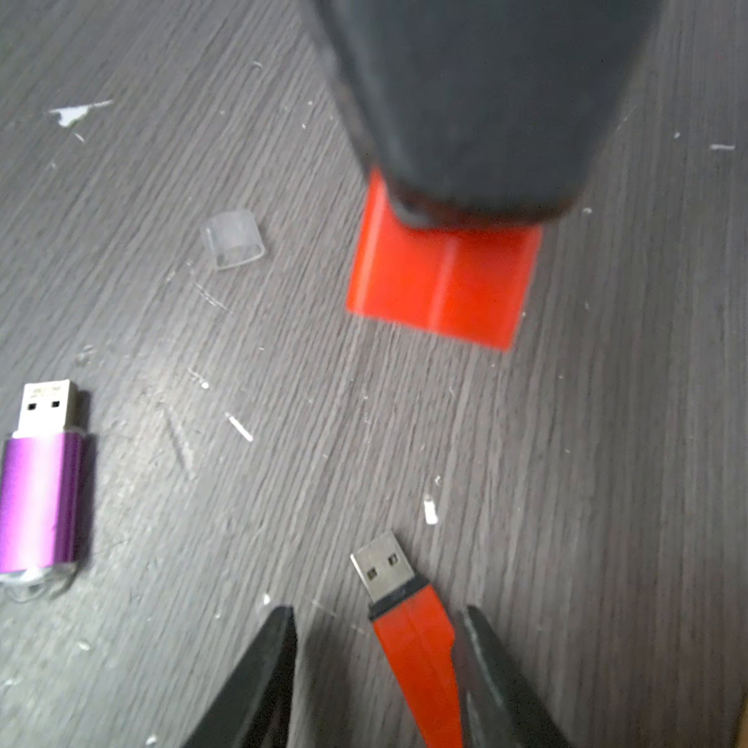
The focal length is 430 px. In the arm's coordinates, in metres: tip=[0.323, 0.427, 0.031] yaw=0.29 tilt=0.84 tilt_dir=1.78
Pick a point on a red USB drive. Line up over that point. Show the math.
Red USB drive: at (416, 643)
Going straight down, the gripper lands at: (384, 623)
Gap right in the picture ≈ 0.007 m
Gap up in the picture ≈ -0.004 m
Picture right, in the arm's axes = (cos(yaw), sin(yaw)) = (cos(0.29), sin(0.29)) = (0.958, 0.286)
Picture up, in the arm's axes = (-sin(yaw), cos(yaw)) = (-0.286, 0.958)
Move = gap right · picture right + gap up · picture up = 0.007 · (0.958, 0.286) + (-0.004) · (-0.286, 0.958) = (0.008, -0.002) m
New position = tip + move = (0.323, 0.427) + (0.008, -0.002) = (0.331, 0.425) m
Length of the move = √(0.008² + (-0.002)²) = 0.008 m
Already lined up (within 0.02 m)? 0.008 < 0.02, so yes
